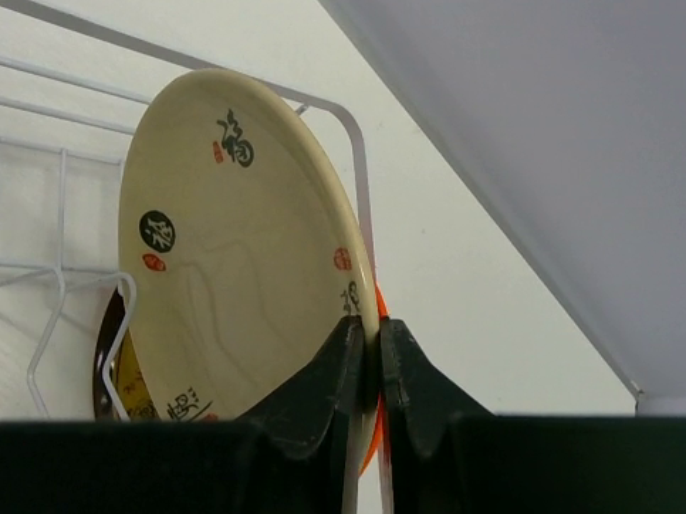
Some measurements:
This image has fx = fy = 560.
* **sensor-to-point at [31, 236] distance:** 0.295m.
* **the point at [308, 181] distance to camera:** 0.160m.
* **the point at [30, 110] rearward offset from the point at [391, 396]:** 0.210m.
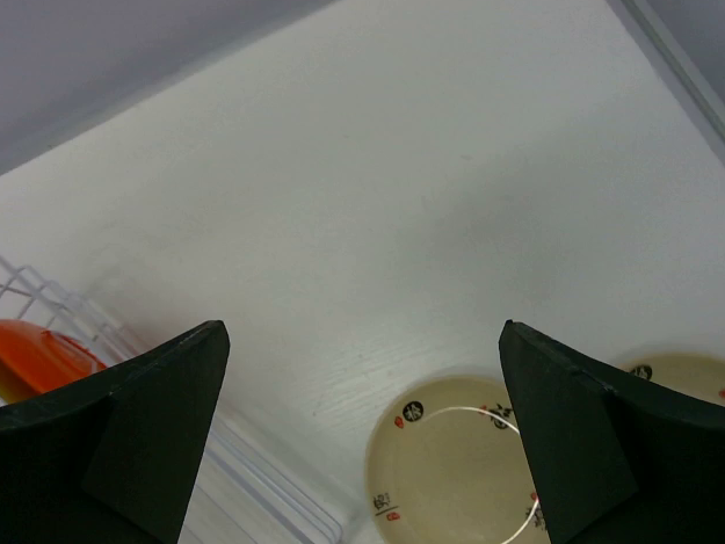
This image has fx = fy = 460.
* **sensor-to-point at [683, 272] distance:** 0.351m.
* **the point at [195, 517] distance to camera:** 0.396m.
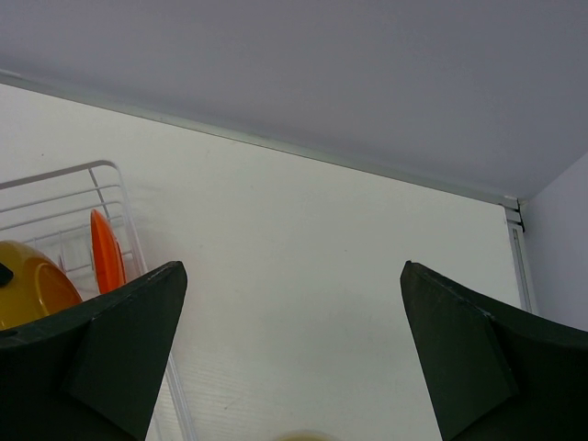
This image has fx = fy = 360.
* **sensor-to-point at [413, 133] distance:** 0.594m.
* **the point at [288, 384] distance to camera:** 0.430m.
